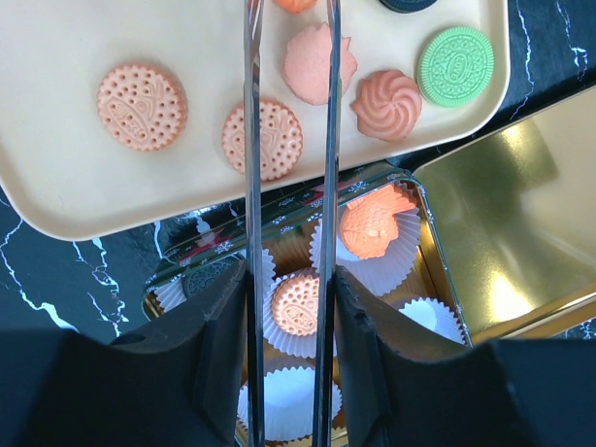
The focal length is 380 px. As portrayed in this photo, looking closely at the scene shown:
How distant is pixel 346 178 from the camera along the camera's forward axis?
0.227 m

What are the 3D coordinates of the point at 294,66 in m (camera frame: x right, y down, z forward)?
(-0.002, -0.086, 0.207)

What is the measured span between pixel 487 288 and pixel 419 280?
0.219ft

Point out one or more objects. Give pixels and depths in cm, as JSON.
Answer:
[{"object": "cookies", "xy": [141, 106], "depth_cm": 21.1}]

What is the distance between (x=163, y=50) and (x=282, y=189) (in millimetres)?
106

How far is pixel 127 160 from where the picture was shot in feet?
0.759

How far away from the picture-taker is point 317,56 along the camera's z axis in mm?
206

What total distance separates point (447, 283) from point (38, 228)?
0.255 meters

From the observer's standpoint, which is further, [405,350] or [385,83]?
[385,83]

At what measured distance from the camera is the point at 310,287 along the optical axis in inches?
9.84

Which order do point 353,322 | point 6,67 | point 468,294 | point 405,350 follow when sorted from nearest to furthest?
point 405,350 → point 353,322 → point 6,67 → point 468,294

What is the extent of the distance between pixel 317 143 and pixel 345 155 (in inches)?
0.75

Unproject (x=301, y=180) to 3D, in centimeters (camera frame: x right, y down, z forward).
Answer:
(0.2, -2.6, 23.3)

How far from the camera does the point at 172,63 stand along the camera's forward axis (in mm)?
214

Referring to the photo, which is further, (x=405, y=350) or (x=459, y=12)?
(x=459, y=12)

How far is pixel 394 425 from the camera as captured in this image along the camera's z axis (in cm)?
6.3

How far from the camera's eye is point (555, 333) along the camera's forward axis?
11.49 inches

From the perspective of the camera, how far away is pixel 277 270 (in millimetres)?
253
